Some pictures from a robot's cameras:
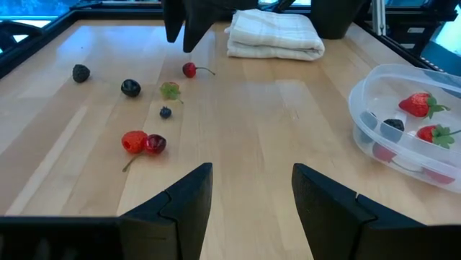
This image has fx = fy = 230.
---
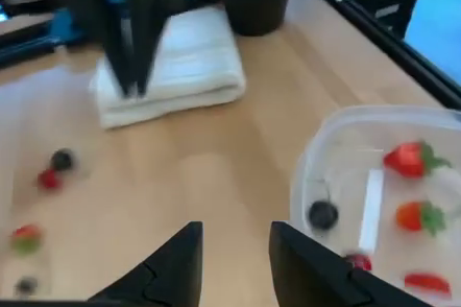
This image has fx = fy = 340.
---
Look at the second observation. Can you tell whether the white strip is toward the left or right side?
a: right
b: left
a
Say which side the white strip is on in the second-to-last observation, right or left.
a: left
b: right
a
